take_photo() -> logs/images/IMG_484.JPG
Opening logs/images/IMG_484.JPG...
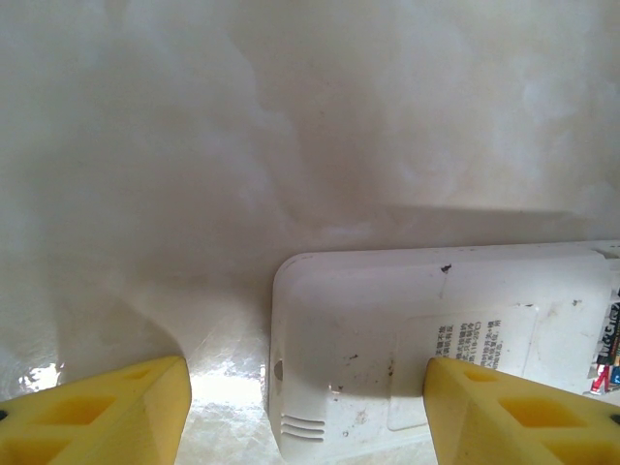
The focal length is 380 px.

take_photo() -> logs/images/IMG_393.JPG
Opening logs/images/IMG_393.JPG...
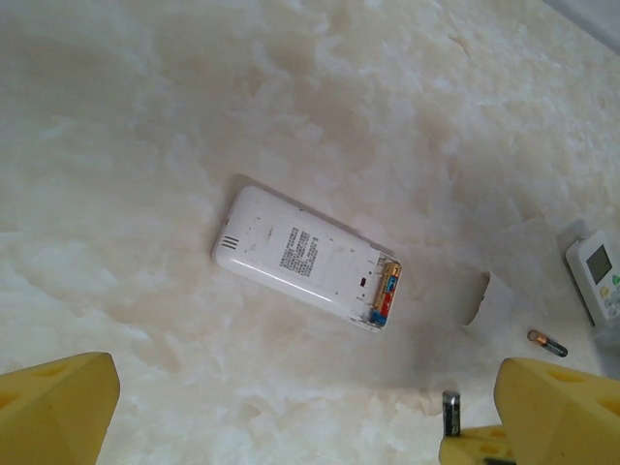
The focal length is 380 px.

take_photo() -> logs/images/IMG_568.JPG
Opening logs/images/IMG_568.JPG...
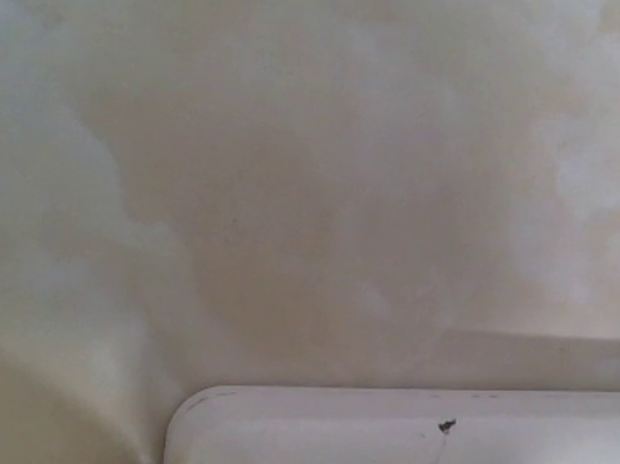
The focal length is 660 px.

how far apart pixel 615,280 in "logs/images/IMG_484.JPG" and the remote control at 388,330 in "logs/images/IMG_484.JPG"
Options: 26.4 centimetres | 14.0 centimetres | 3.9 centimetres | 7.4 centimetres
7.4 centimetres
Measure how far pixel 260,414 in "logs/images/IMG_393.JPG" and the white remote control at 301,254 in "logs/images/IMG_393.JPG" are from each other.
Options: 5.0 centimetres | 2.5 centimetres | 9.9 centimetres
9.9 centimetres
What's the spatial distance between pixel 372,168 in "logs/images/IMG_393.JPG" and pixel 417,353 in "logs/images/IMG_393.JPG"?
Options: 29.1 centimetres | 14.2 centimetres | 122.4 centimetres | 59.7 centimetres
14.2 centimetres
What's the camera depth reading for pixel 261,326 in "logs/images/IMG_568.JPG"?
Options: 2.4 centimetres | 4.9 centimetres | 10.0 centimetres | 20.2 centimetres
10.0 centimetres
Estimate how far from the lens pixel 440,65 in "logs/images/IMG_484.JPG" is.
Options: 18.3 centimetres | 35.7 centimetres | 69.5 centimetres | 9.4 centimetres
9.4 centimetres
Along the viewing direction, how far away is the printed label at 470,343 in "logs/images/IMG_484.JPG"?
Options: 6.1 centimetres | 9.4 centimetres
9.4 centimetres
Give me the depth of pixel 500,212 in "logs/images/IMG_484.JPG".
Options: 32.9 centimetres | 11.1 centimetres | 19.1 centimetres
11.1 centimetres
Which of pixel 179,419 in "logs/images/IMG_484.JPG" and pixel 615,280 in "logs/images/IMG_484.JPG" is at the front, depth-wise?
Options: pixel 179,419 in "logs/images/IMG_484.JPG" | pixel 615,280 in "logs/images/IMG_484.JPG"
pixel 179,419 in "logs/images/IMG_484.JPG"
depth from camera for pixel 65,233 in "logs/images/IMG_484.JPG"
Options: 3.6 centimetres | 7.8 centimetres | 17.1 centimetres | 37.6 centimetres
7.8 centimetres
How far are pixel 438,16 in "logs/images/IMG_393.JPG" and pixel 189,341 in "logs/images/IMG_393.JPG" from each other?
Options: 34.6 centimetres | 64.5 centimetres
34.6 centimetres
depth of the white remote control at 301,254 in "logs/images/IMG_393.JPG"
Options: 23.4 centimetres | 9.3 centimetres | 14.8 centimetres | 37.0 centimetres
23.4 centimetres
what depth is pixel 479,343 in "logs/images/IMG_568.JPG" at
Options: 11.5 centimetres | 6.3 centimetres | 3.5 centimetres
11.5 centimetres
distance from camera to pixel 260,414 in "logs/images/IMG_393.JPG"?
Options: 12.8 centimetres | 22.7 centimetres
22.7 centimetres
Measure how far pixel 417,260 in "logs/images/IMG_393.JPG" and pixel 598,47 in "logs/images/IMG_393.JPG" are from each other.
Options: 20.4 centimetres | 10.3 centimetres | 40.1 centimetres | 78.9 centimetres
40.1 centimetres
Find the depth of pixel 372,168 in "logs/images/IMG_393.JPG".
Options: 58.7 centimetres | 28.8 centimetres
28.8 centimetres
